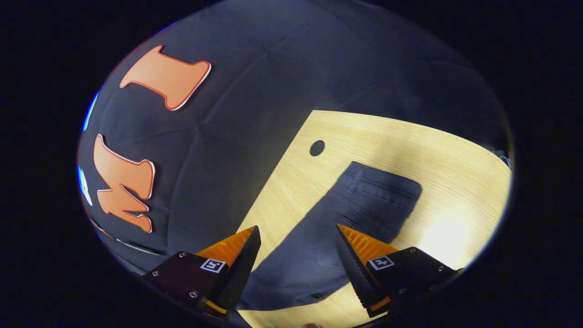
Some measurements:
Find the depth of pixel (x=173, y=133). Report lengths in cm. Maybe 27.1 cm.
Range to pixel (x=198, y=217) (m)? It's 0.417 m away.
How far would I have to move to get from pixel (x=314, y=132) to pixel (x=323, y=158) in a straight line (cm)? It's about 13.2 cm.
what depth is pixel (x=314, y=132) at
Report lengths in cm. 46.8 cm, roughly.
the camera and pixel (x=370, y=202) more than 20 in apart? No.
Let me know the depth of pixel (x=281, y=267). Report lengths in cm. Roughly 29.5 cm from the viewpoint.
